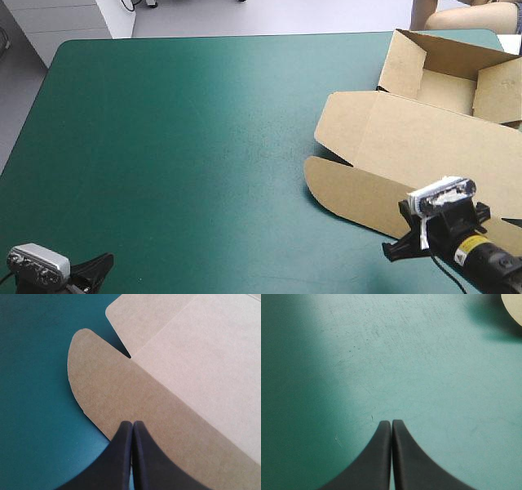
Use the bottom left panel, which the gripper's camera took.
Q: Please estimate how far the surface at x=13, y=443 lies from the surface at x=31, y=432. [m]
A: 0.024m.
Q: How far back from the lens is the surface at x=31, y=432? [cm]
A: 27.0cm.
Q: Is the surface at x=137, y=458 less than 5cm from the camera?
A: No.
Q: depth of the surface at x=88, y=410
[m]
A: 0.282m.
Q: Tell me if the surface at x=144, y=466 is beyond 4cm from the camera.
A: Yes.
